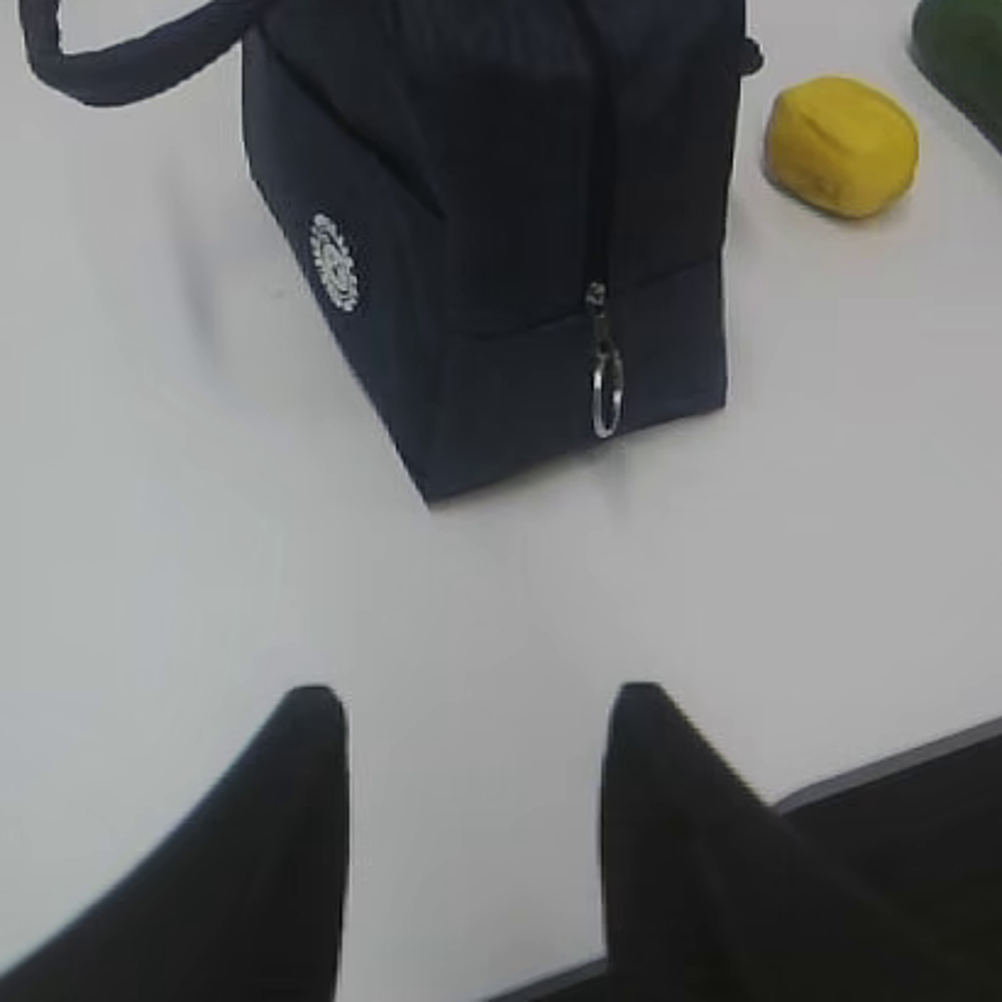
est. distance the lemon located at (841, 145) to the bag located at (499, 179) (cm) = 22.4
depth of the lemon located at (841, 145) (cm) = 51.1
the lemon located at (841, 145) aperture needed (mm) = 69
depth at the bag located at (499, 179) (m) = 0.352
